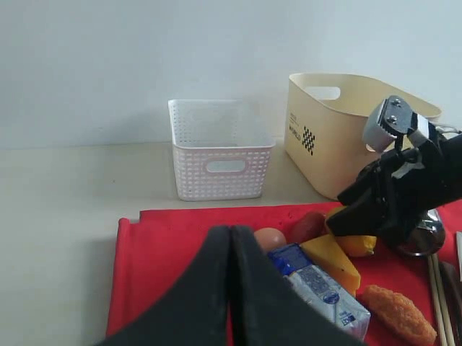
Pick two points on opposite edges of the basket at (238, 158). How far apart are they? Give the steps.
Physical size ≈ 13.6 cm
Edge pixels: (173, 150), (272, 146)
Size in pixels = √((272 − 173)² + (150 − 146)²) = 99 px
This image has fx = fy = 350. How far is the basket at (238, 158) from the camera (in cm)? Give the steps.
Distance = focal length × physical size ÷ size in pixels = 350 × 13.6 ÷ 99 = 48.1 cm
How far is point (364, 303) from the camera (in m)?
0.356
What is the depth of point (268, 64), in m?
0.681
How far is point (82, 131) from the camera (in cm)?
64.1
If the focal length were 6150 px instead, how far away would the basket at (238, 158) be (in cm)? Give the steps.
Distance = focal length × physical size ÷ size in pixels = 6150 × 13.6 ÷ 99 = 844.8 cm
